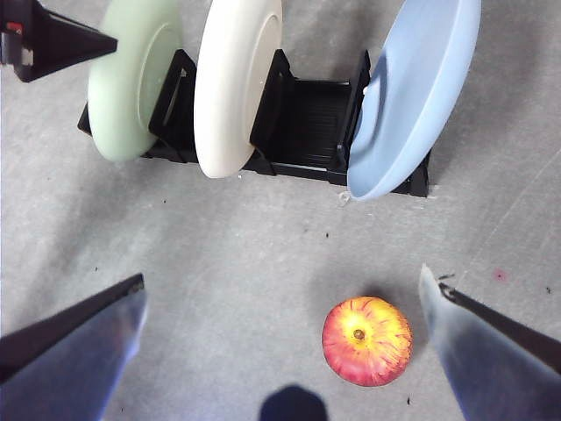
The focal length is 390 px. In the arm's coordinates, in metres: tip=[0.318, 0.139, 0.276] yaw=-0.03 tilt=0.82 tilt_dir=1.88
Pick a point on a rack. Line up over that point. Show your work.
Rack: pixel (302, 123)
Where the gripper would land: (370, 335)
Error right in the picture ≈ -0.065 m
Error up in the picture ≈ 0.236 m
Picture right, in the arm's axes = (cos(yaw), sin(yaw)) = (cos(-0.03), sin(-0.03)) = (1.000, -0.030)
Picture up, in the arm's axes = (-sin(yaw), cos(yaw)) = (0.030, 1.000)
Move = error right * picture right + error up * picture up = -0.065 * (1.000, -0.030) + 0.236 * (0.030, 1.000) = (-0.058, 0.238) m
Target = tip + move = (0.318, 0.139) + (-0.058, 0.238) = (0.260, 0.377) m
Distance to move = sqrt((-0.058)^2 + 0.238^2) = 0.245 m
Lined up before moving (within 0.02 m)? 0.245 >= 0.02, so no
